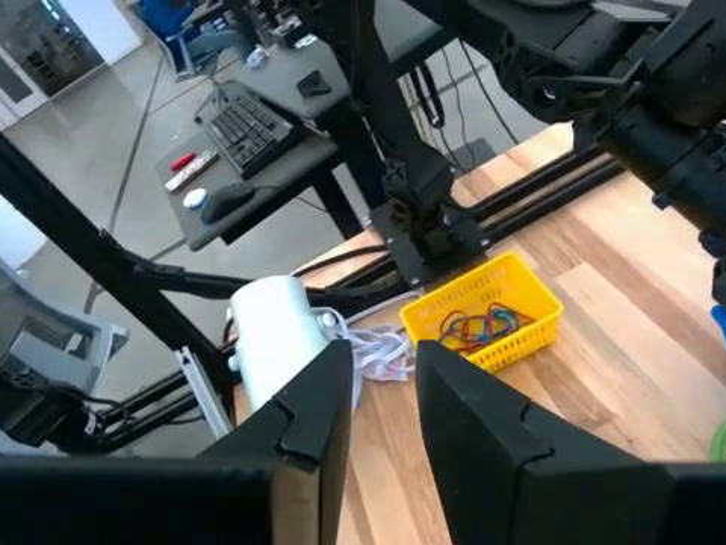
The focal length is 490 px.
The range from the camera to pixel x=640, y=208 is 0.630m.
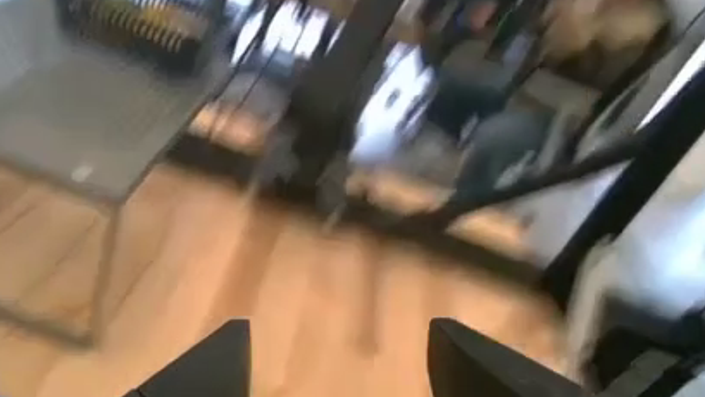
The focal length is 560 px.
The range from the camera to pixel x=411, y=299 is 0.652m.
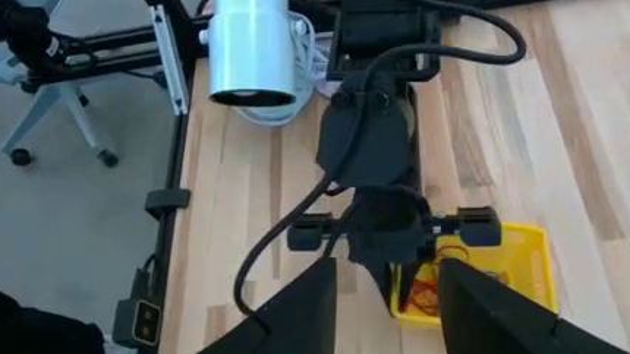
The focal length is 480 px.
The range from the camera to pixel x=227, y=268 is 0.574m.
